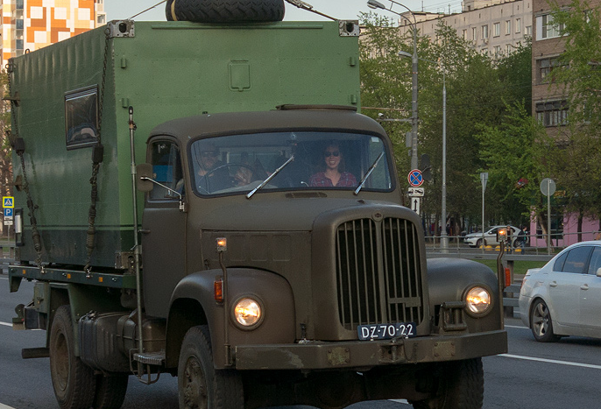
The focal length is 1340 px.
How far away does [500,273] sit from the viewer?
9682mm

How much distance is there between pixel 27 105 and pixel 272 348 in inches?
224

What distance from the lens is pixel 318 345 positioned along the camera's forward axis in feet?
27.9

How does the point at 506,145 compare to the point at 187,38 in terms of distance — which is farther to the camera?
the point at 506,145

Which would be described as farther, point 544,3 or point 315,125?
point 544,3

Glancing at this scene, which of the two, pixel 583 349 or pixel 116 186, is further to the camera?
pixel 583 349

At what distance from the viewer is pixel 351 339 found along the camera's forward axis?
8.64 m

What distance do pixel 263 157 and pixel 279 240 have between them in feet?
3.38

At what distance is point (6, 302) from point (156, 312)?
71.0ft

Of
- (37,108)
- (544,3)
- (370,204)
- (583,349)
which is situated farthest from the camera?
(544,3)

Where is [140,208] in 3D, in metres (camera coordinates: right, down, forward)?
(-1.26, 0.03, 10.61)

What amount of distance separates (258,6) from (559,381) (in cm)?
548

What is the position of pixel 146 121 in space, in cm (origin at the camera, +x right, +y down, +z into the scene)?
(-123, -67, 1075)

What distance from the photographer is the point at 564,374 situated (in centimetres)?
1465

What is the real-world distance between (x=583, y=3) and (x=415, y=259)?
58977mm

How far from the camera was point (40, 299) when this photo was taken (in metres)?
13.1

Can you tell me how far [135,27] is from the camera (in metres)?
10.9

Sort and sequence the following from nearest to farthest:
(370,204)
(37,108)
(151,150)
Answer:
(370,204) < (151,150) < (37,108)

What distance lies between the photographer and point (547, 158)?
60.9 m

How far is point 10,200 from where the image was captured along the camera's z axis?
45.0 meters

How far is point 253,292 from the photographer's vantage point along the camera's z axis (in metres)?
8.70

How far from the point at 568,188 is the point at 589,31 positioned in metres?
7.05

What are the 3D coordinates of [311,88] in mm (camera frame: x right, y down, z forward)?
(91, -958, 11104)
